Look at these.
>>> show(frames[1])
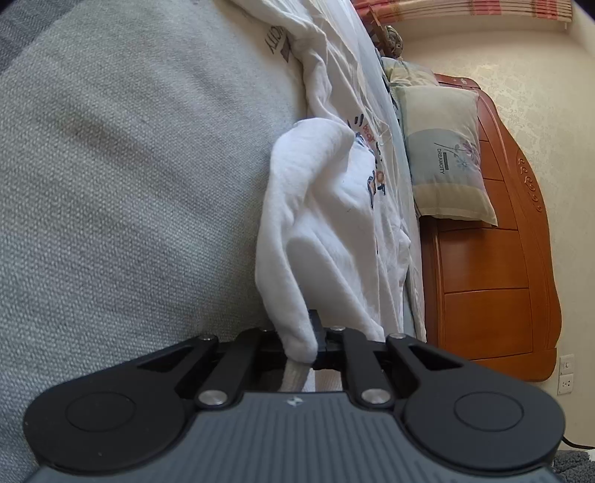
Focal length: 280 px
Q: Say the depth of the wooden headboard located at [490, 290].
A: Estimated at 0.86 meters.
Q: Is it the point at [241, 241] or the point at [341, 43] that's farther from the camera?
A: I think the point at [341, 43].
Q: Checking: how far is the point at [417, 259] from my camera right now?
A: Roughly 0.80 meters from the viewpoint.
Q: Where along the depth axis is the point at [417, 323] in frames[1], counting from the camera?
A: Roughly 0.63 meters.
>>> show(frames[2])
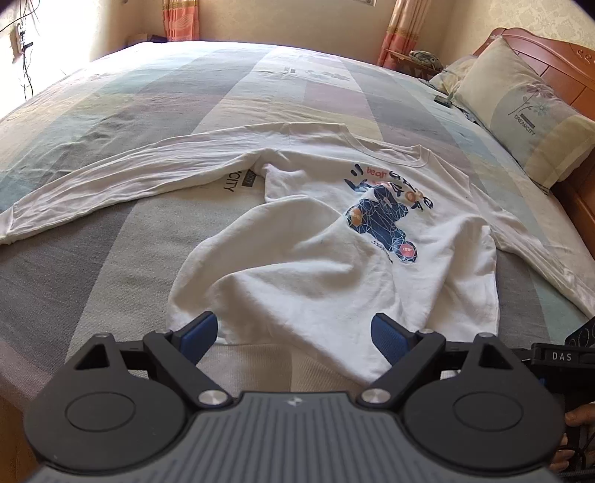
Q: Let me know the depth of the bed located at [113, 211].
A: Looks like 0.28 meters.
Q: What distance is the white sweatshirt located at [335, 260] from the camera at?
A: It's about 0.28 meters away.
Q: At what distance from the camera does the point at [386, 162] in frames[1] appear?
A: 0.47 meters, roughly.
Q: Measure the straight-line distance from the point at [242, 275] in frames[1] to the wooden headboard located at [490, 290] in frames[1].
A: Close to 1.08 meters.
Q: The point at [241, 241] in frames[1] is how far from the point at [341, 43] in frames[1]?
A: My estimate is 0.36 meters.
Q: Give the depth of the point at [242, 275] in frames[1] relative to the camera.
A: 0.11 meters, roughly.
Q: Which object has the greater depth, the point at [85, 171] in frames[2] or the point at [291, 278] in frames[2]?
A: The point at [85, 171] in frames[2] is the farther one.
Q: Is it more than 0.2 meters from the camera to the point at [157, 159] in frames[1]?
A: No.
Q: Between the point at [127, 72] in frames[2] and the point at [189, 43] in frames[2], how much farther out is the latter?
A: By about 0.45 meters.
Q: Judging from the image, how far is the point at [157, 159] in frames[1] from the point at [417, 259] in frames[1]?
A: Estimated: 0.84 meters.
